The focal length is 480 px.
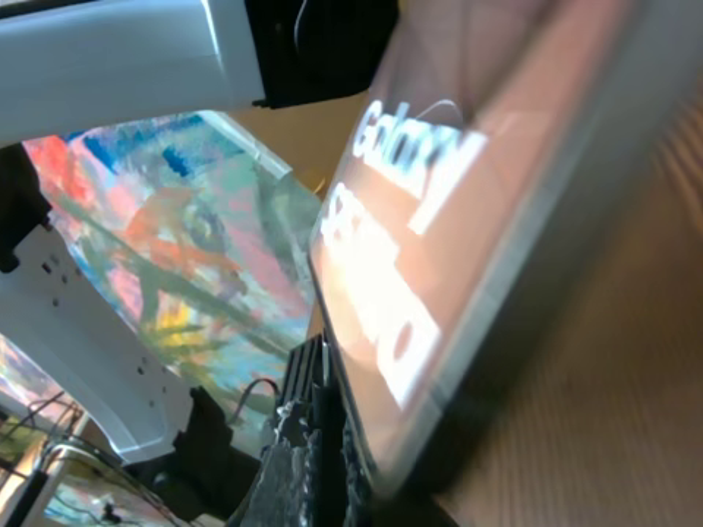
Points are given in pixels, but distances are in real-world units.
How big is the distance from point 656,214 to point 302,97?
296mm

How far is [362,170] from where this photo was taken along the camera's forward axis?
0.296 ft

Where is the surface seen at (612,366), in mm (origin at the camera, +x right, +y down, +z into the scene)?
(170, 67, 321)

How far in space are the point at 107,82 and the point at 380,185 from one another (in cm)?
18.8

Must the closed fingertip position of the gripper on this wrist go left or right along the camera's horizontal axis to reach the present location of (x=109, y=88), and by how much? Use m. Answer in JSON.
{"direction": "left", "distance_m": 0.105}

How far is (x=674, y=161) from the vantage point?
0.385 meters

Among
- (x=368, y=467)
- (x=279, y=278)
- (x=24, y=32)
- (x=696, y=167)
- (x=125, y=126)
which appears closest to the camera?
(x=368, y=467)

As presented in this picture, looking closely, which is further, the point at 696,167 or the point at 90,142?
the point at 90,142

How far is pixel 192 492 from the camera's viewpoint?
1.280 ft

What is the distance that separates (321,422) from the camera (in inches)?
3.20

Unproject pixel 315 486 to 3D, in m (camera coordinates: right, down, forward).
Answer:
(-0.005, 0.030, 0.063)

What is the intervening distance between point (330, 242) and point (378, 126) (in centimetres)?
2.4

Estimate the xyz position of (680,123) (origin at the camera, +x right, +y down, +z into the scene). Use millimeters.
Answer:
(267, -114, 403)

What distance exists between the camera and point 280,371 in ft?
4.345

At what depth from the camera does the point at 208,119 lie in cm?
83.3

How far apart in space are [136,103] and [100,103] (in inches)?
0.69

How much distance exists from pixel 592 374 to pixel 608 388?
0.016 metres

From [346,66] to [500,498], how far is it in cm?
28.7

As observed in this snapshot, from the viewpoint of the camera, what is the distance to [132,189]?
0.953 metres

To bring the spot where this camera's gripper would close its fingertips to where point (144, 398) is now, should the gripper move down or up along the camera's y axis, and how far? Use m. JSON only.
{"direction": "down", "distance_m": 0.071}

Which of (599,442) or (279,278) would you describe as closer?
(599,442)

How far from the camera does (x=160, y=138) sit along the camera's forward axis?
34.16 inches

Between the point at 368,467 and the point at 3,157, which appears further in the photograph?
the point at 3,157

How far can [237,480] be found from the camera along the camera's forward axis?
0.419 meters

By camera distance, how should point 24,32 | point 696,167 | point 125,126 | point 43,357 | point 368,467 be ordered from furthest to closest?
point 125,126, point 696,167, point 43,357, point 24,32, point 368,467

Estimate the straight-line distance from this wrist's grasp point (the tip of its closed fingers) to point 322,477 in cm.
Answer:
3.0

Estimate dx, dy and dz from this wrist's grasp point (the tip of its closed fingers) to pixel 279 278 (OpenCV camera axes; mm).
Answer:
(-161, 1, 991)
